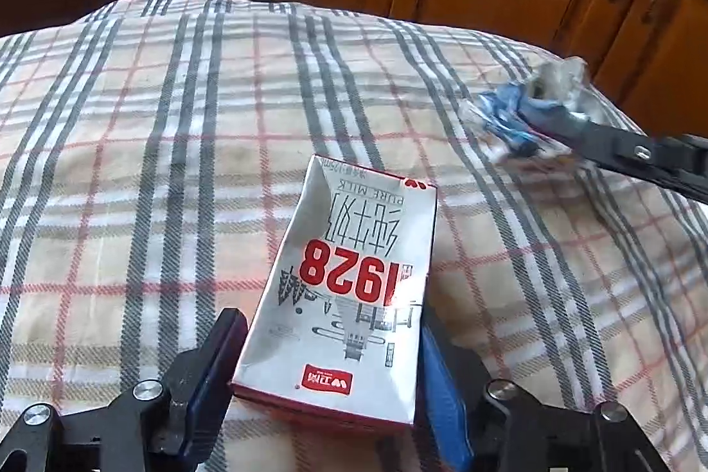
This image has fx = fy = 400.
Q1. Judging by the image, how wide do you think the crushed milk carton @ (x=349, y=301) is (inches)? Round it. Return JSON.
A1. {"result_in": 2}

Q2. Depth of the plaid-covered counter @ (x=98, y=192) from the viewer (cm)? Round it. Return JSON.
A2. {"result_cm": 15}

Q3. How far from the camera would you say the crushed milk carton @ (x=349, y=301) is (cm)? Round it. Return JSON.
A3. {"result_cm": 11}

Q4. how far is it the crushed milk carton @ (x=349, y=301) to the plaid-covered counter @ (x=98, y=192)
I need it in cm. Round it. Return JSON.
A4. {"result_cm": 12}

